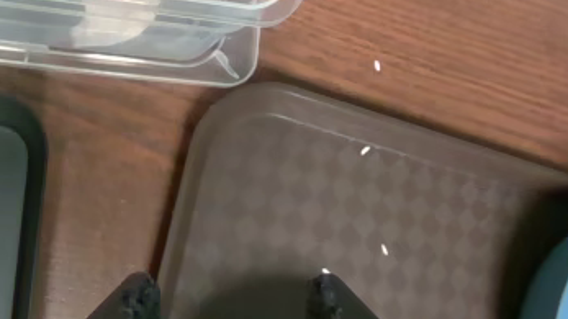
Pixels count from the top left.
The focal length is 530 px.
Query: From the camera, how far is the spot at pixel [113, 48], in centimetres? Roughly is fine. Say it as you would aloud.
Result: twenty-seven centimetres
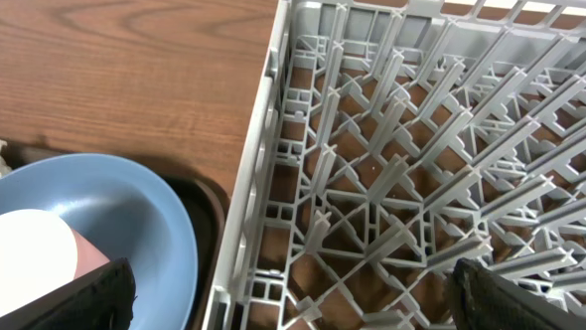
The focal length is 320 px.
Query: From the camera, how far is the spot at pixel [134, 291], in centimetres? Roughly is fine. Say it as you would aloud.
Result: ten centimetres
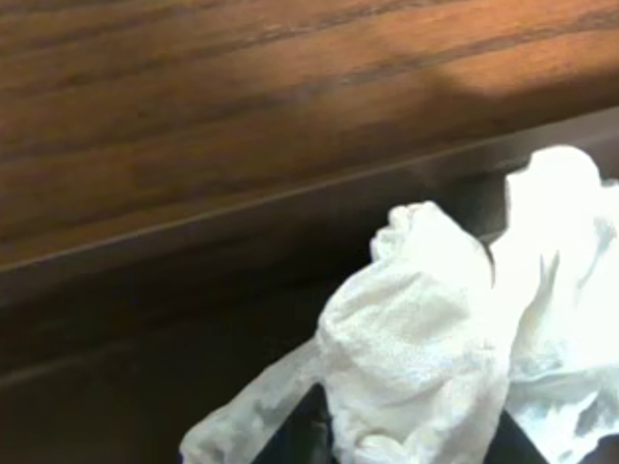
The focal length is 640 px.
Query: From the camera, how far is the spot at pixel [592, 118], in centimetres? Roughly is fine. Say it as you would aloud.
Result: eleven centimetres
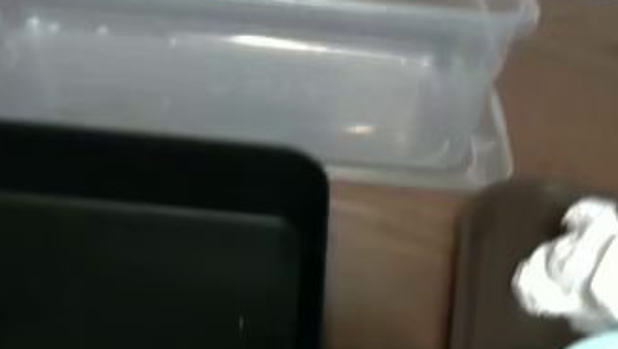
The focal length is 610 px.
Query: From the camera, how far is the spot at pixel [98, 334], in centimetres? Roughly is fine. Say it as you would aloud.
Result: twenty-six centimetres
